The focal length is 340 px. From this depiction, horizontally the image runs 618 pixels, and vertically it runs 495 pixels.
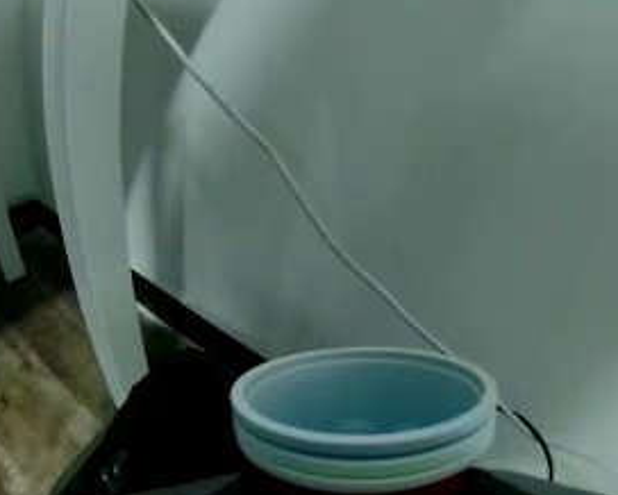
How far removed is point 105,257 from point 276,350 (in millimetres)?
315

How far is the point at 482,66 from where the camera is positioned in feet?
0.863

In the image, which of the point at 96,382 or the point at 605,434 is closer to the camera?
the point at 605,434

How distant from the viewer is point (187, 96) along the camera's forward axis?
44.8 centimetres

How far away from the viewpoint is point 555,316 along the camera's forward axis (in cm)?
29.8

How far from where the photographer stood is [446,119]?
297 mm

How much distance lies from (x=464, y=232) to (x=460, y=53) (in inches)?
6.64

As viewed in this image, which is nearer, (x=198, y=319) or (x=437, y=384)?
(x=437, y=384)

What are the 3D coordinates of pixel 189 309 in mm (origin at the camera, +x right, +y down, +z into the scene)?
(-228, 113, 640)

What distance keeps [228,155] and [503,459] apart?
23.10 inches

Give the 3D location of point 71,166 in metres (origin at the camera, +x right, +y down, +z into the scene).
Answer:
(-0.200, -0.072, 0.271)

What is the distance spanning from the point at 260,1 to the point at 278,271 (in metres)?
0.331

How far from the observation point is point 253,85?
0.391 metres

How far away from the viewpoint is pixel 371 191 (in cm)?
36.6

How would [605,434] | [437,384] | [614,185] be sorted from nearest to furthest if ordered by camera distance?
[437,384] → [614,185] → [605,434]

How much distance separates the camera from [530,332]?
31.9cm

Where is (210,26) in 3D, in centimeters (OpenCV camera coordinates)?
(-12.3, -26.6, 39.0)

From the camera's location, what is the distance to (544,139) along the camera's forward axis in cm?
25.5

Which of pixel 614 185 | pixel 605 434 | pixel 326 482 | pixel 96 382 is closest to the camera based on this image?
pixel 326 482

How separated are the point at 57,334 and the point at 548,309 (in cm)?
83.6

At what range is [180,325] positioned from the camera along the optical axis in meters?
0.679
